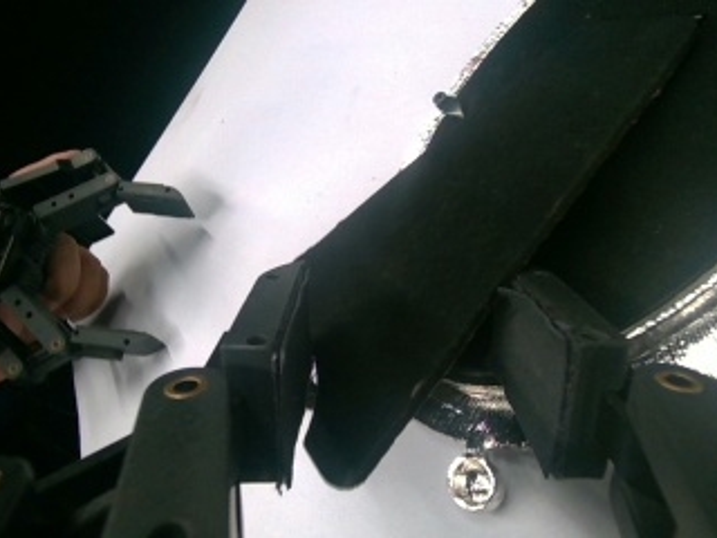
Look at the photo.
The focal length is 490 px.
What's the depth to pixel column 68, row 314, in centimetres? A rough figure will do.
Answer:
29 centimeters
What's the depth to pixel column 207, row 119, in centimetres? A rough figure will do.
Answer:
39 centimeters
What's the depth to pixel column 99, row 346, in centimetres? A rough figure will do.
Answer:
25 centimeters
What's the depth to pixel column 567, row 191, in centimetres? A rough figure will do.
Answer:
9 centimeters
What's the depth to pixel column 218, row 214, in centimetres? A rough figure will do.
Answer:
30 centimeters
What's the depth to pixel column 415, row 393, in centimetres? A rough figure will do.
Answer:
9 centimeters
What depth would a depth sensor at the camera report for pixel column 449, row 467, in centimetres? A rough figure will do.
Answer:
12 centimeters
